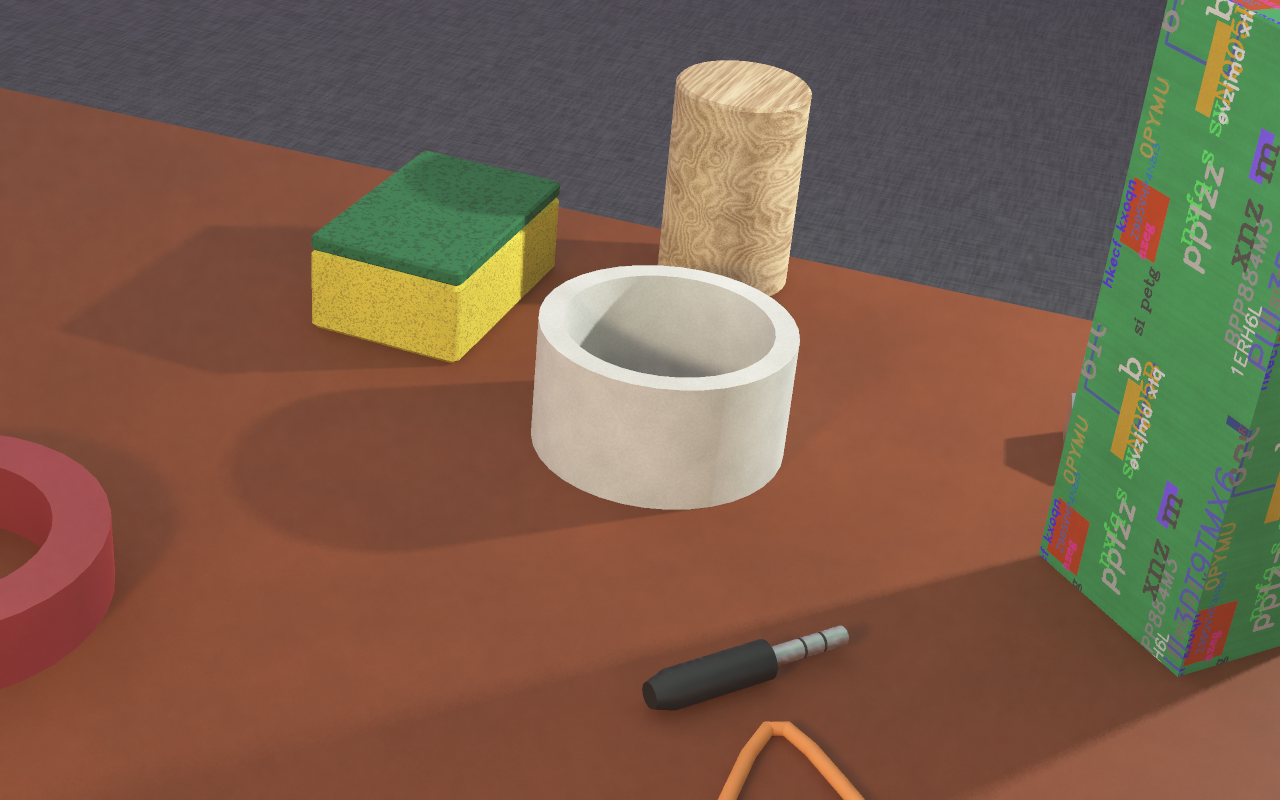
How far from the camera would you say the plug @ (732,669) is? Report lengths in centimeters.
56.6 cm

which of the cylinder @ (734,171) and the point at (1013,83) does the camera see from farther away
the point at (1013,83)

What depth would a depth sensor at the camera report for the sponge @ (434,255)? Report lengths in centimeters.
72.2 cm

